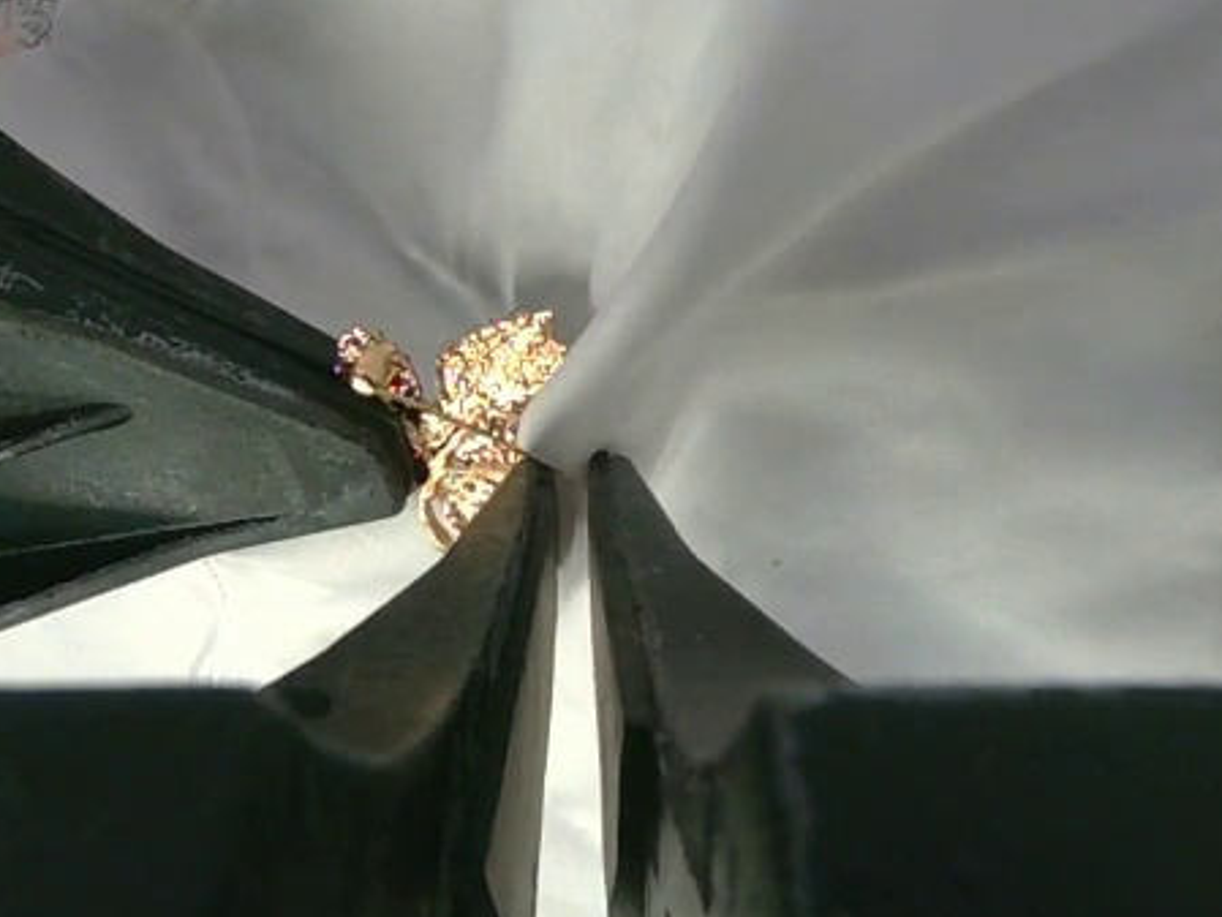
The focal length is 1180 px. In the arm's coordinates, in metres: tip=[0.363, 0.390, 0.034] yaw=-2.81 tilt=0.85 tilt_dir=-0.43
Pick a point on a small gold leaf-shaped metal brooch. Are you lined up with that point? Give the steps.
Small gold leaf-shaped metal brooch: pixel (504, 357)
Spot straight below the gripper: (677, 418)
Error right in the image ~ -0.012 m
Error up in the image ~ 0.012 m
Image right, in the arm's axes = (cos(yaw), sin(yaw)) = (cos(-2.81), sin(-2.81)) = (-0.946, -0.326)
Image up, in the arm's axes = (-sin(yaw), cos(yaw)) = (0.326, -0.946)
Move = error right * image right + error up * image up = -0.012 * (-0.946, -0.326) + 0.012 * (0.326, -0.946) = (0.015, -0.007) m
New position = tip + move = (0.363, 0.390) + (0.015, -0.007) = (0.378, 0.383) m
Distance to move = sqrt(0.015**2 + (-0.007)**2) = 0.017 m
Lined up (within 0.02 m)? 0.017 < 0.02, so yes
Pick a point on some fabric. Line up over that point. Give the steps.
Fabric: pixel (1060, 102)
Spot straight below the gripper: (677, 418)
Error right in the image ~ 0.048 m
Error up in the image ~ 0.048 m
Image right, in the arm's axes = (cos(yaw), sin(yaw)) = (cos(-2.81), sin(-2.81)) = (-0.946, -0.326)
Image up, in the arm's axes = (-sin(yaw), cos(yaw)) = (0.326, -0.946)
Move = error right * image right + error up * image up = 0.048 * (-0.946, -0.326) + 0.048 * (0.326, -0.946) = (-0.030, -0.061) m
New position = tip + move = (0.363, 0.390) + (-0.030, -0.061) = (0.333, 0.329) m
Distance to move = sqrt((-0.030)**2 + (-0.061)**2) = 0.068 m
Already lined up (within 0.02 m)? 0.068 >= 0.02, so no
